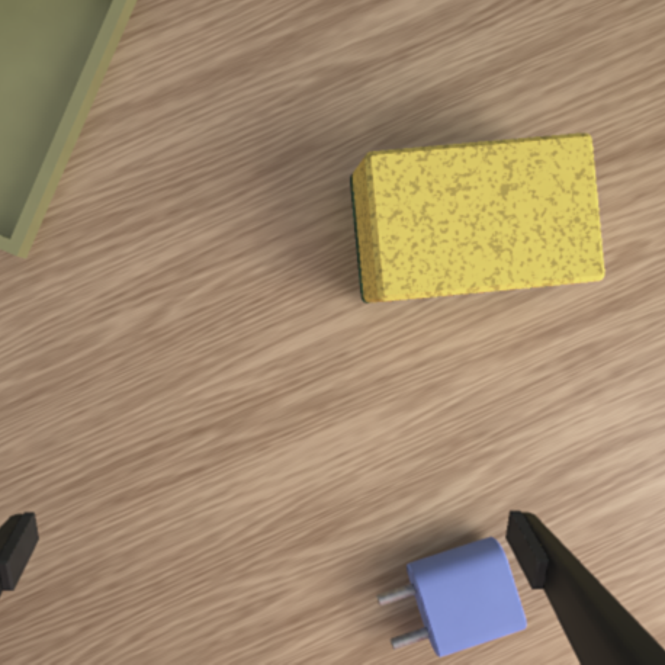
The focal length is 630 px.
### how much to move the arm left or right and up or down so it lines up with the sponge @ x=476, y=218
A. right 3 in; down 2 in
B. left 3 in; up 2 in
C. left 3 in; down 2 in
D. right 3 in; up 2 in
D. right 3 in; up 2 in

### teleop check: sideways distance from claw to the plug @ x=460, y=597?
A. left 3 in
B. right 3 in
B. right 3 in

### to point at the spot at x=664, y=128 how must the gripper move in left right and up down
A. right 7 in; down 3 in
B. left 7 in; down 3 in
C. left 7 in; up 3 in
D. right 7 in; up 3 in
D. right 7 in; up 3 in

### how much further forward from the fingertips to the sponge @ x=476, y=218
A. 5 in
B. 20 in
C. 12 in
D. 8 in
A. 5 in

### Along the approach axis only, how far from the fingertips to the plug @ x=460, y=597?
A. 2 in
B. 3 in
B. 3 in

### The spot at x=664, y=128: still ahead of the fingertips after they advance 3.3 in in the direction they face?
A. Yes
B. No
A. Yes

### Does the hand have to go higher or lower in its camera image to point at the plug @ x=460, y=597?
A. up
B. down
B. down

